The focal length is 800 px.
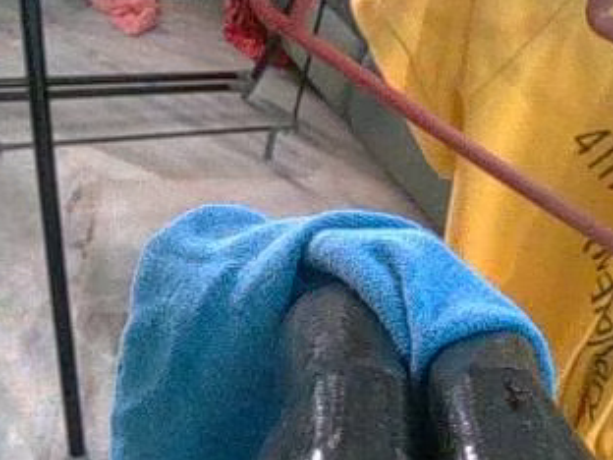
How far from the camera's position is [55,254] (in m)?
0.742

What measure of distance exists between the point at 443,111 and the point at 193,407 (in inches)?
14.54

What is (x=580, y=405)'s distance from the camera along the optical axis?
1.538 feet

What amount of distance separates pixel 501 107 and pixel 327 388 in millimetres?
388

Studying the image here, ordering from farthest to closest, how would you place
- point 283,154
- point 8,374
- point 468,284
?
1. point 283,154
2. point 8,374
3. point 468,284

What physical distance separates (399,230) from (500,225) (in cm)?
38.4

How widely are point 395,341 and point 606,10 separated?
13.30 inches

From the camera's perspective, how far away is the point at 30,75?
70.1 centimetres

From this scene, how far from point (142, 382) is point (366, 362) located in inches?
2.15

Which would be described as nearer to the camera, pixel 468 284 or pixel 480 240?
pixel 468 284

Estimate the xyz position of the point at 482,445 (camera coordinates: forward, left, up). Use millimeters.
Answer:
(63, -14, -18)

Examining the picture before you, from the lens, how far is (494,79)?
432mm

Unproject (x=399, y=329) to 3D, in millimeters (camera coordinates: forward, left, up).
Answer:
(80, -9, -10)

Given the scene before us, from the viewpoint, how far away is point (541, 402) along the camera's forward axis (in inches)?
2.66

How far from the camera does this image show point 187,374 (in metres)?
0.110

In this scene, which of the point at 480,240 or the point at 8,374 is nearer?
the point at 480,240

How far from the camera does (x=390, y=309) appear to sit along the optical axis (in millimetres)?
81

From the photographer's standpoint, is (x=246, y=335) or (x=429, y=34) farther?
(x=429, y=34)

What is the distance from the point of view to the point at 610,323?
17.54 inches

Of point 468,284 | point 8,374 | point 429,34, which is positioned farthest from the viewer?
point 8,374

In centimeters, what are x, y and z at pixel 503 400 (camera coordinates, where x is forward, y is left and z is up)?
(6.7, -1.7, -1.5)

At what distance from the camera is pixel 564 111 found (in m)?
0.421

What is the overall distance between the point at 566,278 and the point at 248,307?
38.7cm
